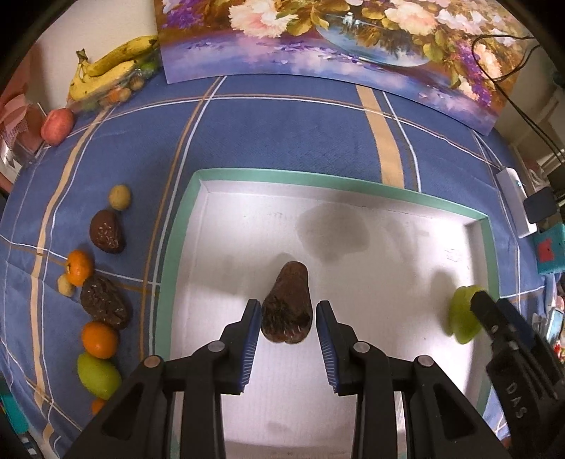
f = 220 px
Input: open gripper how much for the long wrinkled brown fruit at pixel (287, 306)? Report lengths in cm.
Output: 2.8 cm
Input: Please report the distance between the lens and the long wrinkled brown fruit at pixel (287, 306). Report lengths in cm.
Output: 12.0 cm
Input: From this vantage point, how far off is the green fruit at pixel (463, 324)? Report lengths in cm.
Output: 12.1 cm
